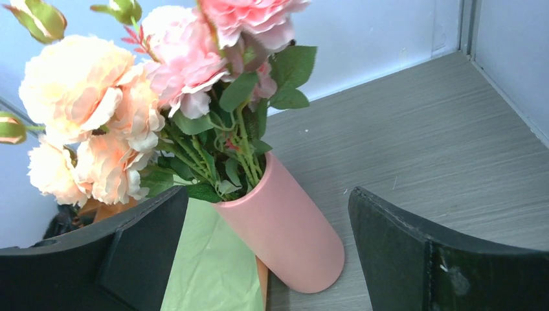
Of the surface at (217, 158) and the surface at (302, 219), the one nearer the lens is the surface at (217, 158).
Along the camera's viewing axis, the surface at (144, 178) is 10 inches out.
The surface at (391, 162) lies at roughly 22 inches from the camera.
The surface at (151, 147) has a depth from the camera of 9 inches.
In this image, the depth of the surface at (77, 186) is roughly 10 inches.
